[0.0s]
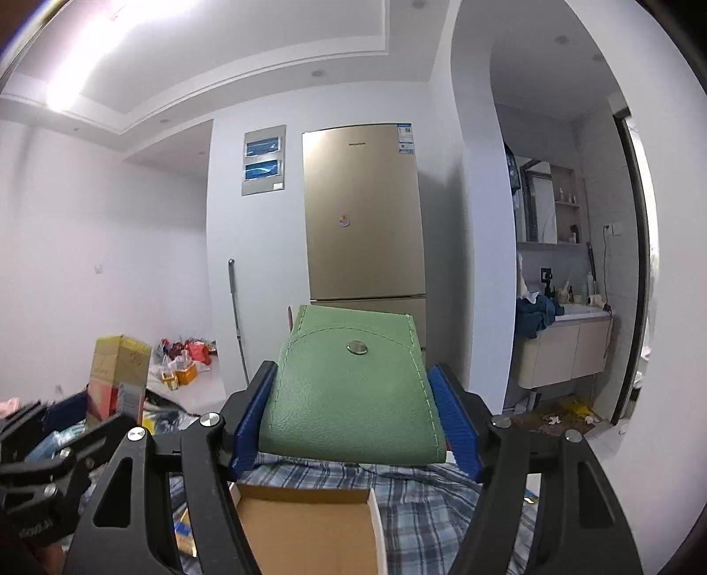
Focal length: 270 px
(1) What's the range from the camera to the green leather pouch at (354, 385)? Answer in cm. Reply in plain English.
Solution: In this image, the depth of the green leather pouch at (354, 385) is roughly 11.0 cm.
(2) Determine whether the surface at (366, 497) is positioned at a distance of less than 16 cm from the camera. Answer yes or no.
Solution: no
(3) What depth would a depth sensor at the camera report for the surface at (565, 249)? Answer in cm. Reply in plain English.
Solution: The surface at (565, 249) is at a depth of 150.4 cm.
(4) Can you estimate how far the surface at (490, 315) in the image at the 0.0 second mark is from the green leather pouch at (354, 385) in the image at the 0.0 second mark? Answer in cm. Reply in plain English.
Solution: The direct distance between the green leather pouch at (354, 385) in the image at the 0.0 second mark and the surface at (490, 315) in the image at the 0.0 second mark works out to 131.9 cm.
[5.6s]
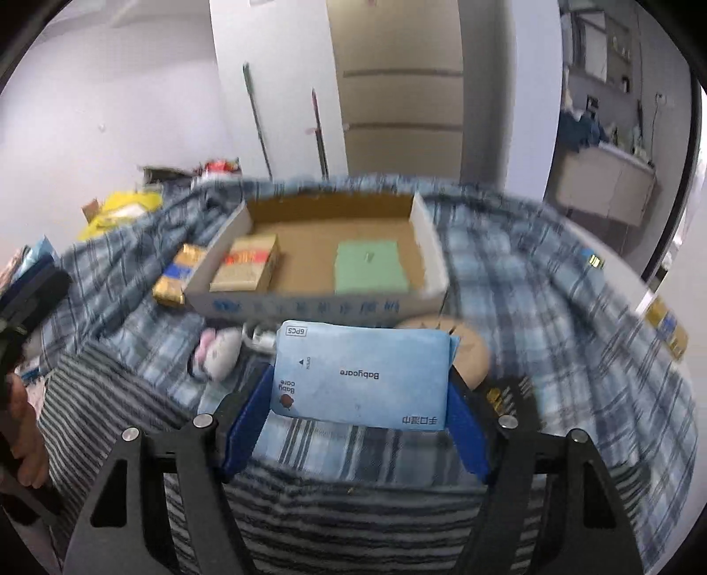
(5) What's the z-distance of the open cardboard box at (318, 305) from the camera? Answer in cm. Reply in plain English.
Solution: Judging by eye, the open cardboard box at (318, 305) is 22.4 cm from the camera.
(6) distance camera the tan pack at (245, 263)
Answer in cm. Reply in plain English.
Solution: From the lens, the tan pack at (245, 263) is about 27.4 cm away.
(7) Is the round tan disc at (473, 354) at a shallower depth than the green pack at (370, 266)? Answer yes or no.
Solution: yes
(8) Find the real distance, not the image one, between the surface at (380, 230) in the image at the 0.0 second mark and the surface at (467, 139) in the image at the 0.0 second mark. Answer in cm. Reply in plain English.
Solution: The surface at (380, 230) in the image at the 0.0 second mark and the surface at (467, 139) in the image at the 0.0 second mark are 69.0 cm apart.
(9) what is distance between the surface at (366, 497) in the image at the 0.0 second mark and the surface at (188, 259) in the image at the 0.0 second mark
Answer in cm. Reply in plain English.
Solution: The straight-line distance between the surface at (366, 497) in the image at the 0.0 second mark and the surface at (188, 259) in the image at the 0.0 second mark is 354.1 cm.
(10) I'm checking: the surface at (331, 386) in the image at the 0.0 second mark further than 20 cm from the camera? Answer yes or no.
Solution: no
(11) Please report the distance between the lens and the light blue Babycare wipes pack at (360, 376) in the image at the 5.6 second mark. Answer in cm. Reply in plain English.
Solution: The depth of the light blue Babycare wipes pack at (360, 376) in the image at the 5.6 second mark is 10.5 cm.
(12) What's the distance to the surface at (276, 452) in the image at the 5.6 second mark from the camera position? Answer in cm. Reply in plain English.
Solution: Measured from the camera, the surface at (276, 452) in the image at the 5.6 second mark is 16.3 cm away.
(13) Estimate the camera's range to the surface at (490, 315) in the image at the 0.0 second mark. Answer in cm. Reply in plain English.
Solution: Judging by eye, the surface at (490, 315) in the image at the 0.0 second mark is 123.3 cm from the camera.
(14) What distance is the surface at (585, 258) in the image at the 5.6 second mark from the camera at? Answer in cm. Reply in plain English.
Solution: The surface at (585, 258) in the image at the 5.6 second mark sits 22.3 cm from the camera.
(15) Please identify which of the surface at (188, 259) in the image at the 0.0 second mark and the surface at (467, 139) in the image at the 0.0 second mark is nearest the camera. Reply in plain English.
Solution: In the comparison between the surface at (188, 259) in the image at the 0.0 second mark and the surface at (467, 139) in the image at the 0.0 second mark, the closer to the camera is the surface at (467, 139) in the image at the 0.0 second mark.
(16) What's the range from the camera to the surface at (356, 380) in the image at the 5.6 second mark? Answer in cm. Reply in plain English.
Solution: In camera coordinates, the surface at (356, 380) in the image at the 5.6 second mark has a depth of 10.5 cm.
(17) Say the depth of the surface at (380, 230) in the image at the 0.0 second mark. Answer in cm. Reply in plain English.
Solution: Along the camera's viewing axis, the surface at (380, 230) in the image at the 0.0 second mark is 117.8 cm out.
